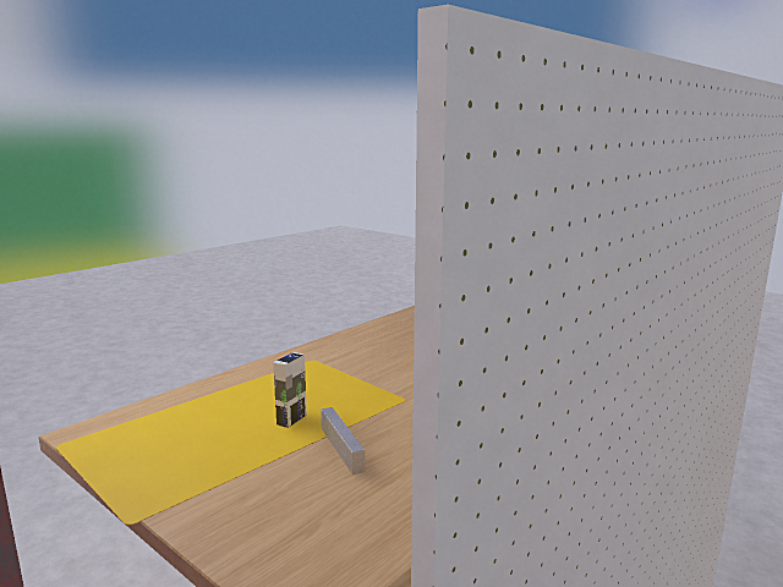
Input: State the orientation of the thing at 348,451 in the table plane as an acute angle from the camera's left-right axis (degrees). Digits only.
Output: 66
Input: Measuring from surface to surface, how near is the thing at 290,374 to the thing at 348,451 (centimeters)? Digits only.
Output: 5.0
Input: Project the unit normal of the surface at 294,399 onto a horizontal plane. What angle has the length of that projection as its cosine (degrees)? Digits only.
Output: 0
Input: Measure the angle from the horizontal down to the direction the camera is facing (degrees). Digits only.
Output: 16
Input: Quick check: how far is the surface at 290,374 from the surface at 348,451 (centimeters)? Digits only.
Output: 17.8
